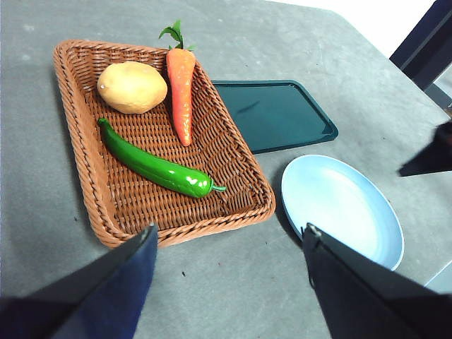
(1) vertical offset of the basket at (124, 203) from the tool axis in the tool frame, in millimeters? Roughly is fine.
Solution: down by 82 mm
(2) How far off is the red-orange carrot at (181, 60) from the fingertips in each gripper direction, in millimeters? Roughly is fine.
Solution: left by 69 mm; up by 58 mm; forward by 350 mm
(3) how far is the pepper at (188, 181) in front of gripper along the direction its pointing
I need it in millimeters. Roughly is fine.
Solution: about 216 mm
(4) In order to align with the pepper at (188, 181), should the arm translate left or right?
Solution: left
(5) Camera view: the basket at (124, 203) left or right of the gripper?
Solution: left
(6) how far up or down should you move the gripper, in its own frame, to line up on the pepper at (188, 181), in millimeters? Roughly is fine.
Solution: down by 66 mm
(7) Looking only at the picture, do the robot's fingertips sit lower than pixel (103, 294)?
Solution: no
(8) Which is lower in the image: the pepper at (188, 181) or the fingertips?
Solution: the fingertips
